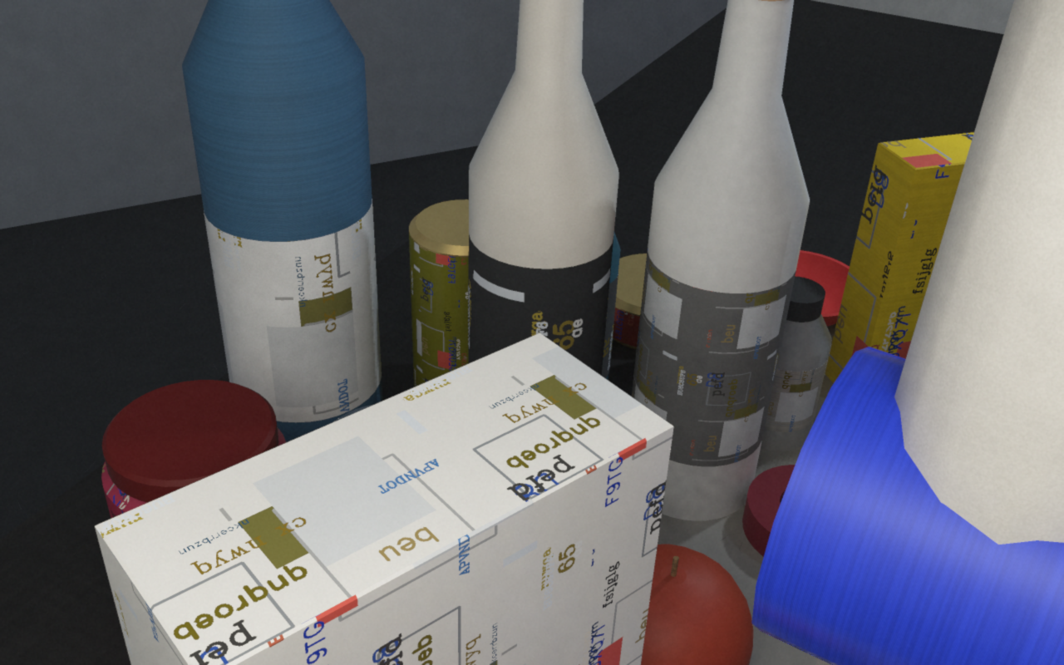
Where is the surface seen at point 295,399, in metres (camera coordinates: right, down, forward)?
(-0.130, 0.037, 0.588)

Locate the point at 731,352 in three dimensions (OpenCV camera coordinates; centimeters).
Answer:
(10.0, 1.0, 53.5)

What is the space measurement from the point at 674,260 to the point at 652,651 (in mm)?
185

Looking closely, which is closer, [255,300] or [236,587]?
[236,587]

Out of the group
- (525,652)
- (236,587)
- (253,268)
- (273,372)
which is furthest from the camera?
(273,372)

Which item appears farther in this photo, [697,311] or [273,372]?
[273,372]

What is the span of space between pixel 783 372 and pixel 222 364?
1783 millimetres

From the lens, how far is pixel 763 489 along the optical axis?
1.950ft

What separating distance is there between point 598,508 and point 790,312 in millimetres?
317

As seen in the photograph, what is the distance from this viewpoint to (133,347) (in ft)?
7.411

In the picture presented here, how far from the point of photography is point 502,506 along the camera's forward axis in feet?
0.981

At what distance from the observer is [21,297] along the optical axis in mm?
2405

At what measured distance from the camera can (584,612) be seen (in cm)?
35.0

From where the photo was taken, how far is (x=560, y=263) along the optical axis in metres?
0.528

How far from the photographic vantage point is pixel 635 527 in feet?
1.136

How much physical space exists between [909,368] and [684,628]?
0.206m

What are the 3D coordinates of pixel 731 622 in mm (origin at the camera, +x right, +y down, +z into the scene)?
(86, 124, 458)

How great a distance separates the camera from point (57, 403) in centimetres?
209.1

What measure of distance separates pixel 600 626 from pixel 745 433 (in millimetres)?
233

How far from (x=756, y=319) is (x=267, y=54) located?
0.265 m

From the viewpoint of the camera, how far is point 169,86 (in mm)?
2673

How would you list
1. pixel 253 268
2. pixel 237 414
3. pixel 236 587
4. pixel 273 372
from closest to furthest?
pixel 236 587, pixel 237 414, pixel 253 268, pixel 273 372

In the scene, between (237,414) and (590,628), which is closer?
(590,628)
